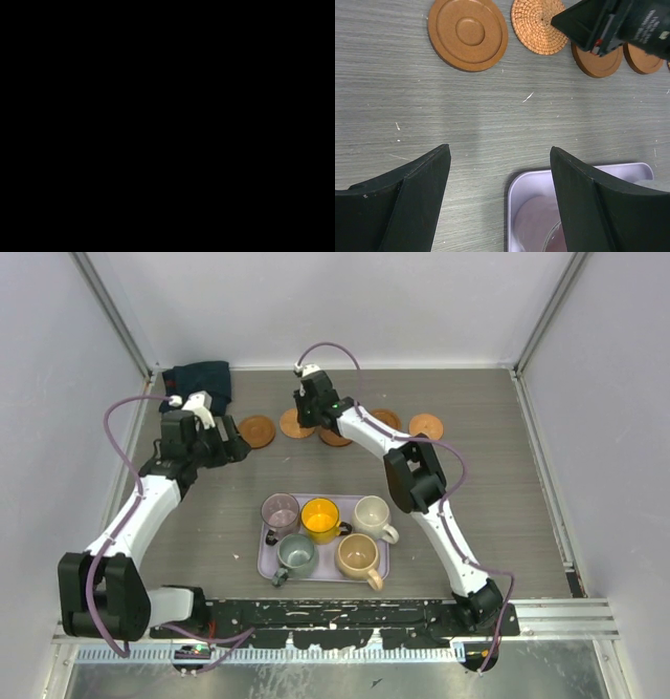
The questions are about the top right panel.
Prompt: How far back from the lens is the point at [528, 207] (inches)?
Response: 11.3 in

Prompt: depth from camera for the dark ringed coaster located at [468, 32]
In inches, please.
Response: 11.0 in

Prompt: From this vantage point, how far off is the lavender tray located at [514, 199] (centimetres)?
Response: 29.9 cm

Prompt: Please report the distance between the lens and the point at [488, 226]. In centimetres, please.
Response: 29.1 cm

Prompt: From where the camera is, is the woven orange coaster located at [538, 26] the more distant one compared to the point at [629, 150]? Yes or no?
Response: No

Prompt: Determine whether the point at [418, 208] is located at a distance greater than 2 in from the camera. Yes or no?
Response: Yes

